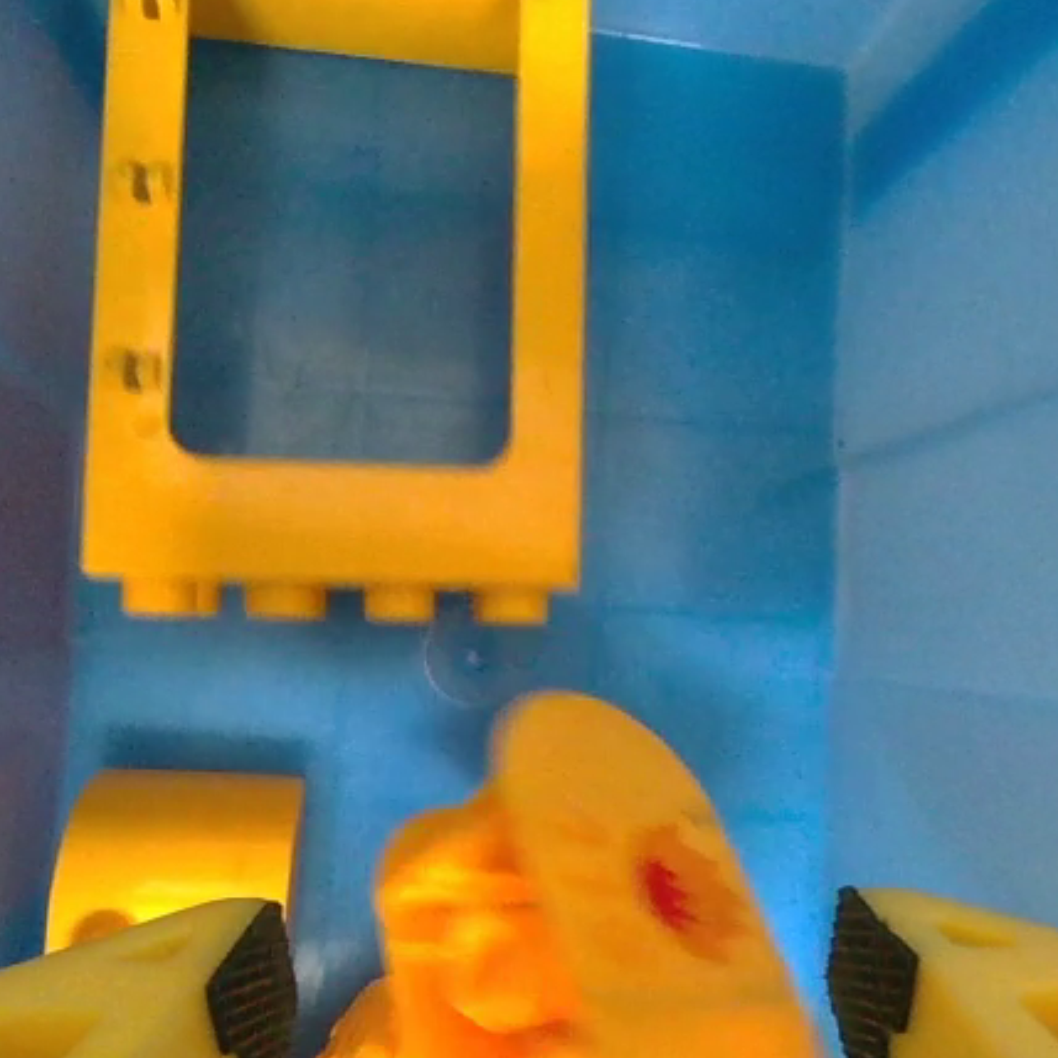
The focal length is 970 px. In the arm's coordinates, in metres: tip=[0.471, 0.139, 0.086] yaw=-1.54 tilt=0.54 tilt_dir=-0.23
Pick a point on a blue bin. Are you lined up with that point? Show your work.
Blue bin: at (987, 474)
Spot straight below the gripper: (497, 824)
Offset right in the image: about 0.066 m
Offset up in the image: about 0.051 m
Image right, in the arm's axes = (cos(yaw), sin(yaw)) = (cos(-1.54), sin(-1.54)) = (0.031, -1.000)
Image up, in the arm's axes = (-sin(yaw), cos(yaw)) = (1.000, 0.031)
Move = offset right * image right + offset up * image up = 0.066 * (0.031, -1.000) + 0.051 * (1.000, 0.031) = (0.053, -0.064) m
Target = tip + move = (0.471, 0.139) + (0.053, -0.064) = (0.524, 0.075) m
Length of the move = sqrt(0.053^2 + (-0.064)^2) = 0.083 m
Lined up (within 0.02 m)? 0.083 >= 0.02, so no
